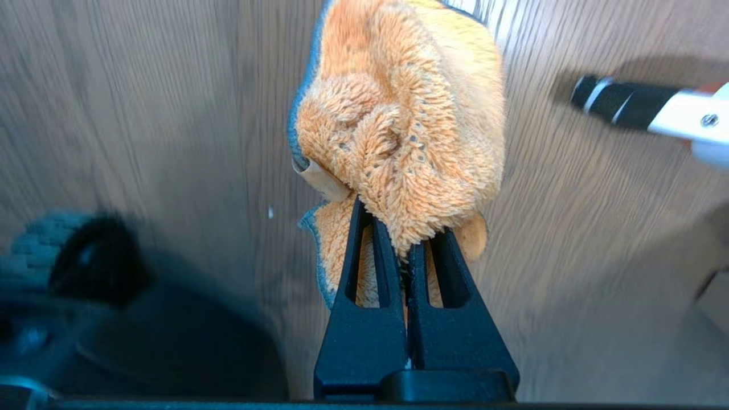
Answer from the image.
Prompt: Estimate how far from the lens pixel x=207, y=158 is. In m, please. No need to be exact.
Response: 0.42 metres

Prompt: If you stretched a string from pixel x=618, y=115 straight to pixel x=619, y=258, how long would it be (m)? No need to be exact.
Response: 0.23 metres

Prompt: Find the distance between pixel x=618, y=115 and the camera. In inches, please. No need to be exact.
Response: 13 inches

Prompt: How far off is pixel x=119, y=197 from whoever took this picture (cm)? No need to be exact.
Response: 44 centimetres

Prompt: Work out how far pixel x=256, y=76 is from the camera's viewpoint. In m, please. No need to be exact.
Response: 0.38 metres

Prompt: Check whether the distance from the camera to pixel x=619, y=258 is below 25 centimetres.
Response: no

